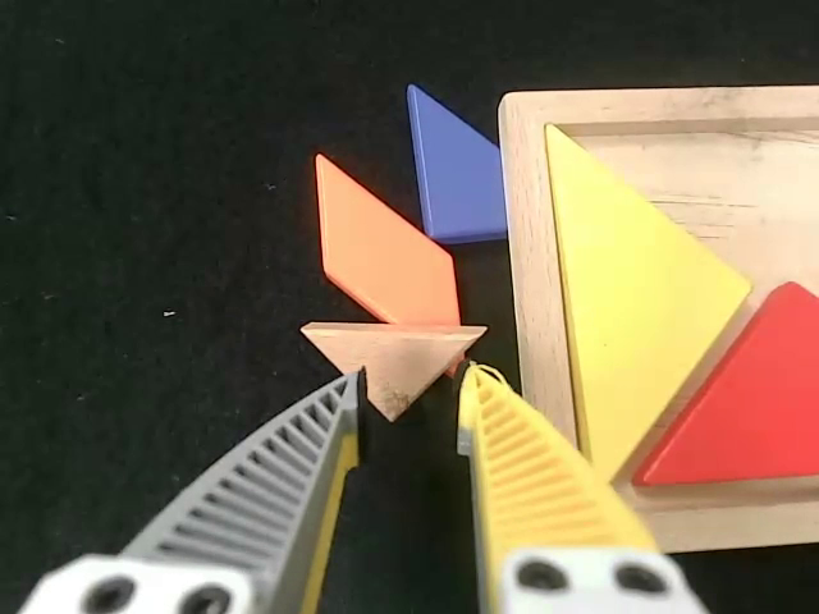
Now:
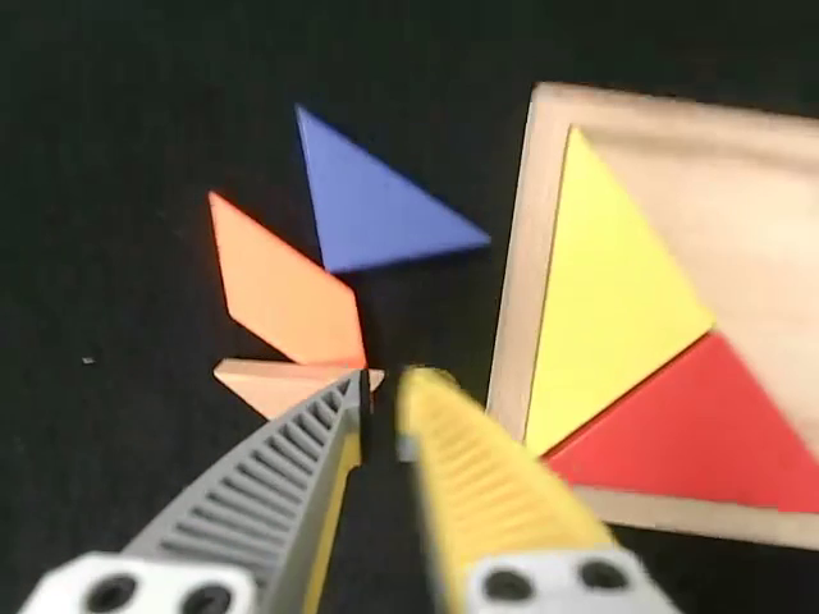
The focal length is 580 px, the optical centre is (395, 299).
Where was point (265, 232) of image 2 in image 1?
[367, 195]
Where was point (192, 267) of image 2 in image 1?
[290, 231]
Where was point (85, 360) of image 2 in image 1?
[166, 313]
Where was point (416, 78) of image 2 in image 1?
[517, 77]
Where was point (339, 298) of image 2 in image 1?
[437, 261]
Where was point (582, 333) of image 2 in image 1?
[694, 311]
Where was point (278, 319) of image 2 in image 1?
[373, 278]
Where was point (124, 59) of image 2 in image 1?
[251, 51]
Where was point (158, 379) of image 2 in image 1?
[240, 338]
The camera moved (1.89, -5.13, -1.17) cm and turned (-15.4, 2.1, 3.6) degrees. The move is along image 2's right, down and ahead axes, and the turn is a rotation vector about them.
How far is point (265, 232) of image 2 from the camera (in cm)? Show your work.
Same point in image 1: (367, 195)
Lens distortion: small
Without the rotation = (367, 195) rotated by (15.4, -2.1, -3.6) degrees = (330, 24)
Shift in y = 24 - 232 = -208 px
Pixels from centre = 24 - 299 = -275 px
Depth = (focal length × move down - pixels from centre × move ahead) / shift = (580 × (-5.13) - (-275) × (-1.17)) / (-208) = (-2975.4 - 321.75) / (-208) = -3297.15 / (-208) = 15.9 cm
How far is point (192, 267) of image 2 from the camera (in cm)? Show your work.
Same point in image 1: (290, 231)
Lens distortion: small
Without the rotation = (290, 231) rotated by (15.4, -2.1, -3.6) degrees = (250, 71)
Shift in y = 71 - 267 = -196 px
Pixels from centre = 71 - 299 = -228 px
Depth = (focal length × move down - pixels from centre × move ahead) / shift = (580 × (-5.13) - (-228) × (-1.17)) / (-196) = (-2975.4 - 266.76) / (-196) = -3242.16 / (-196) = 16.5 cm
